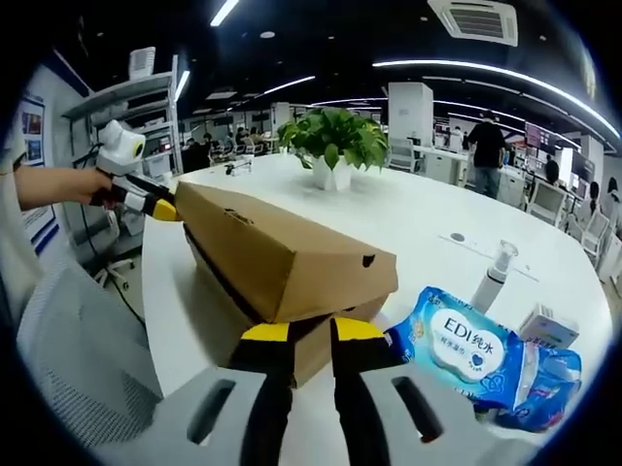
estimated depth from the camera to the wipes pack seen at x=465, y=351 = 5.3 inches
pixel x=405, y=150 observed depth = 112.0 inches
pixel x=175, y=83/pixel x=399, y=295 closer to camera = pixel x=399, y=295
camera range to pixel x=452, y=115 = 176.5 inches
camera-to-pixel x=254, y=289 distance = 4.1 inches
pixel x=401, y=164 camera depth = 116.4 inches
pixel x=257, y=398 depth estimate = 1.8 inches
